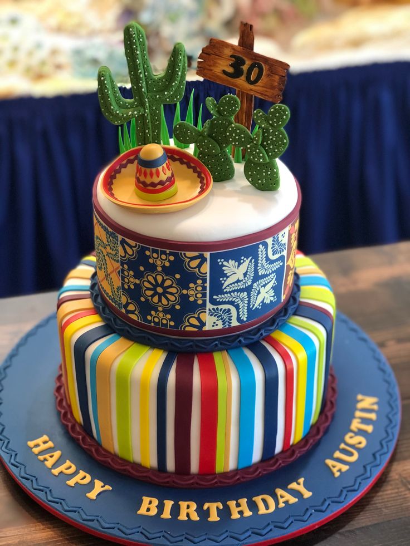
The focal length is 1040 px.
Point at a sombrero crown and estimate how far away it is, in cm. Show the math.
Pixel: (154, 174)
Edges: (150, 144), (158, 200)
Size in the image = √((158 - 150)² + (200 - 144)²) = 57 px
Actual size ≈ 4.7 cm
Depth = focal length · actual size / size in the image = 1040 · 4.7 / 57 = 85.8 cm
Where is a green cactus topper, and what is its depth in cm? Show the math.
Pixel: (142, 87)
Edges: (137, 144), (142, 30)
Size in the image = √((142 - 137)² + (144 - 30)²) = 114 px
Actual size ≈ 9.9 cm
Depth = focal length · actual size / size in the image = 1040 · 9.9 / 114 = 90.3 cm
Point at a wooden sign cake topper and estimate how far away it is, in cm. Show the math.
Pixel: (243, 70)
Edges: (208, 45), (281, 99)
Size in the image = √((281 - 208)² + (99 - 45)²) = 91 px
Actual size ≈ 7.9 cm
Depth = focal length · actual size / size in the image = 1040 · 7.9 / 91 = 90.3 cm
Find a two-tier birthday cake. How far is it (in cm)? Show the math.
Pixel: (194, 297)
Edges: (177, 47), (198, 484)
Size in the image = √((198 - 177)² + (484 - 47)²) = 438 px
Actual size ≈ 38.2 cm
Depth = focal length · actual size / size in the image = 1040 · 38.2 / 438 = 90.7 cm
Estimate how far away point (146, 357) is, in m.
0.904
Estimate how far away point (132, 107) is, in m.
0.905
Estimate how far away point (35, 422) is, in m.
0.998
